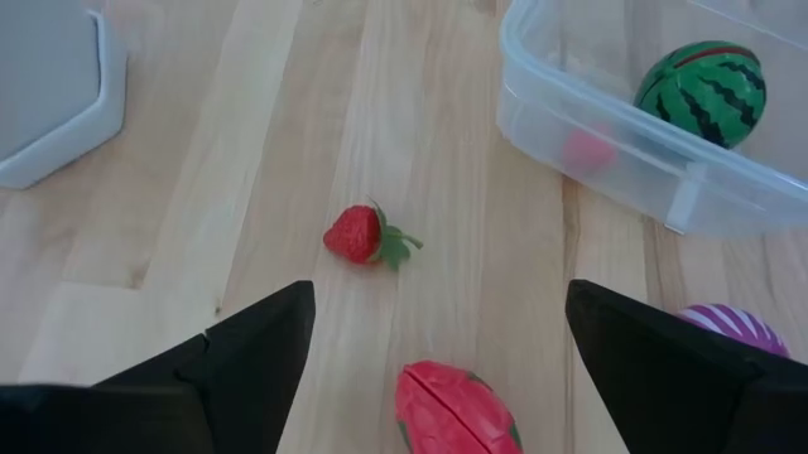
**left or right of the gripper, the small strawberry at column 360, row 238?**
left

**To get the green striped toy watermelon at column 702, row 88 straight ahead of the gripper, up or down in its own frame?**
up

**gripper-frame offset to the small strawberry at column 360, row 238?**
left by 3.5 cm, down by 2.2 cm and forward by 10.5 cm

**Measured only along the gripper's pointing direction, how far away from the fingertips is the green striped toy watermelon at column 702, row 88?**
12.9 cm

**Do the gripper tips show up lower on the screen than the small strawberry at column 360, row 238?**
yes

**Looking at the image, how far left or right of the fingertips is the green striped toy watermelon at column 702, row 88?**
right by 14.4 cm

